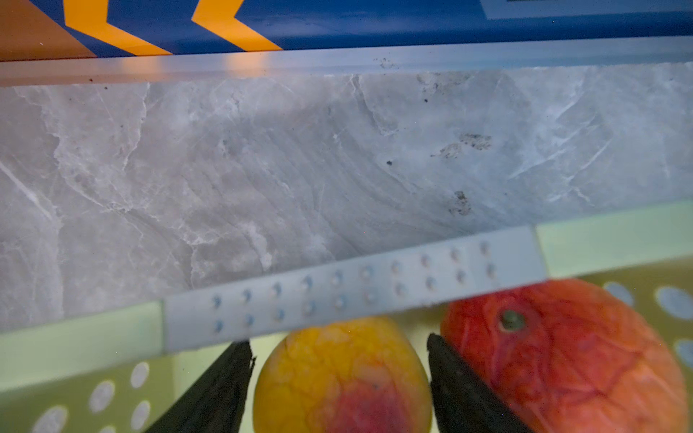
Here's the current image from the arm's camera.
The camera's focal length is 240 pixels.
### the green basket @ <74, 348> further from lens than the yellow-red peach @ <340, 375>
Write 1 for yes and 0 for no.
0

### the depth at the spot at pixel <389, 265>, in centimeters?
Around 5.1 centimeters

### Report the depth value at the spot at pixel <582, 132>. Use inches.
Around 5.5 inches

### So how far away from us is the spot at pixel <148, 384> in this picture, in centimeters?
Around 10.7 centimeters

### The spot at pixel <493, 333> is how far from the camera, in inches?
Around 3.2 inches

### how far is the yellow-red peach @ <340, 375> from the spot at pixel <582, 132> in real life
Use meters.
Around 0.177 meters

